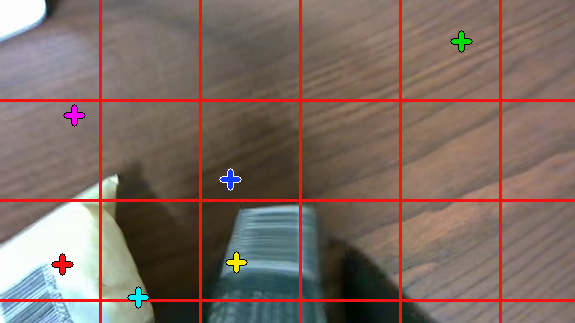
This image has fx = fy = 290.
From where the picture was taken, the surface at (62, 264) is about 9.2 centimetres away.
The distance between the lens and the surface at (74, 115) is 14.6 centimetres.
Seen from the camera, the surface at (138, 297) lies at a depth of 10.0 centimetres.
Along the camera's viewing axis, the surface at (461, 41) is 16.2 centimetres out.
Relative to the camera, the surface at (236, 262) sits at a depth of 7.2 centimetres.
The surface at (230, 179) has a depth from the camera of 13.8 centimetres.
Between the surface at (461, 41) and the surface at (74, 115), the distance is 21.1 centimetres.
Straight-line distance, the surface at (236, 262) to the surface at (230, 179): 7.0 centimetres.
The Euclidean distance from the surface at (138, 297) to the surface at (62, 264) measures 2.6 centimetres.
